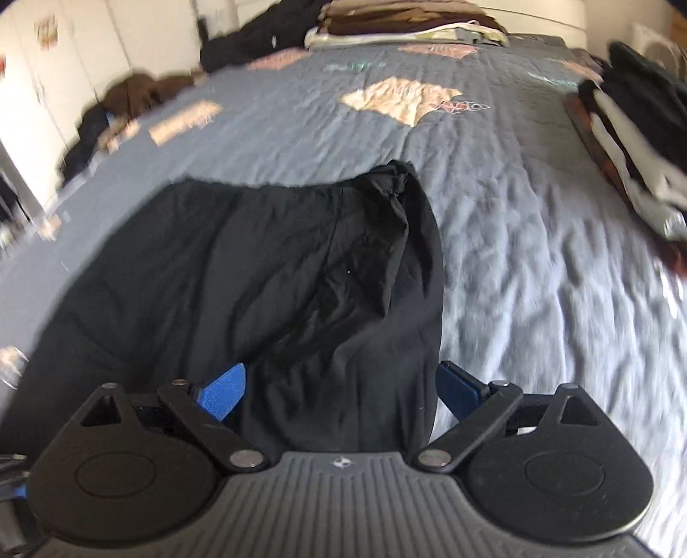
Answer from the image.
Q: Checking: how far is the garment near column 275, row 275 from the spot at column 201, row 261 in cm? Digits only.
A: 9
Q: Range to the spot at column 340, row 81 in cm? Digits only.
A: 64
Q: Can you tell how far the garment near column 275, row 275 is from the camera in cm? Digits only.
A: 25
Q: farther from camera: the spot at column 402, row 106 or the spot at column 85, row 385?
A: spot at column 402, row 106
